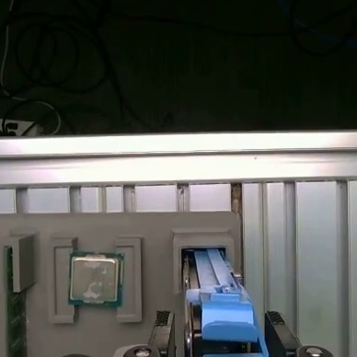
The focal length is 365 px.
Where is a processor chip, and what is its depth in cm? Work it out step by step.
Pixel: (97, 278)
Edge pixels: (70, 278), (123, 280)
Size in pixels = √((123 - 70)² + (280 - 278)²) = 53 px
Real size ≈ 3.6 cm
Depth = focal length · real size / size in pixels = 365 · 3.6 / 53 = 24.8 cm
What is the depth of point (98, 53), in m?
1.083
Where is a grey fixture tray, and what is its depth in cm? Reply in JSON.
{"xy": [36, 230], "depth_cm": 25.7}
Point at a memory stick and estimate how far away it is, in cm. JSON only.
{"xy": [15, 328], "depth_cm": 24.2}
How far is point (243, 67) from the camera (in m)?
1.090
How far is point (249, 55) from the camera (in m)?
1.090
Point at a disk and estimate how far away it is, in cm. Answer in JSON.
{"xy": [219, 281], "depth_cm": 16.3}
